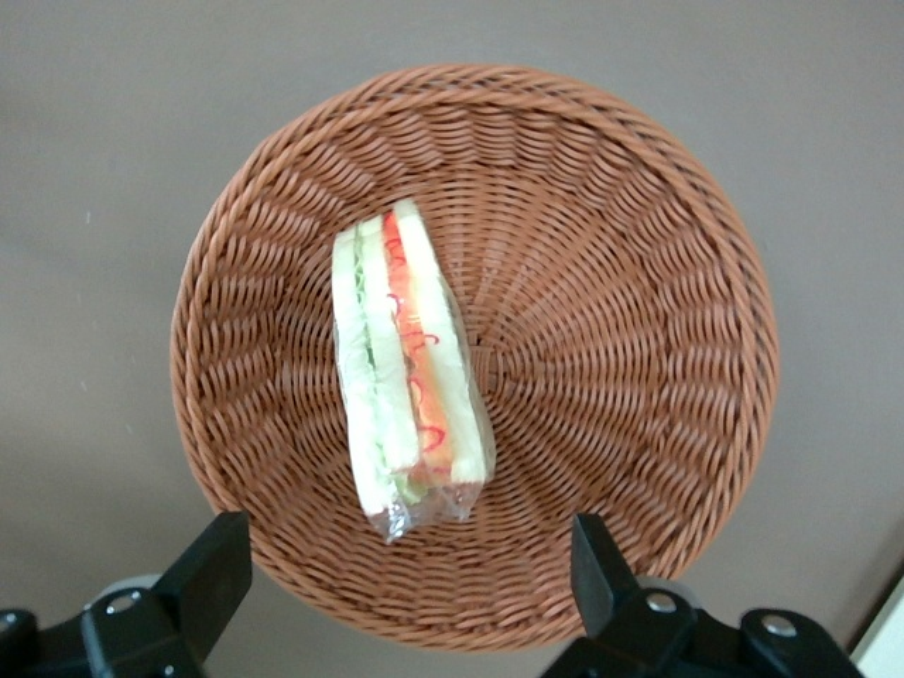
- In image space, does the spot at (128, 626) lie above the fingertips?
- No.
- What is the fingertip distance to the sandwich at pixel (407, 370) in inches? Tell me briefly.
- 3 in in a straight line.
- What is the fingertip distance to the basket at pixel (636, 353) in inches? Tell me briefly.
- 7 in in a straight line.
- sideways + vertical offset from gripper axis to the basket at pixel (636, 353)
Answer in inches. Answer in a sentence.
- It's 4 in right and 1 in up in the gripper's frame.
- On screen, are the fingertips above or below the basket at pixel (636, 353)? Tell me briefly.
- In the shot, the fingertips are below the basket at pixel (636, 353).
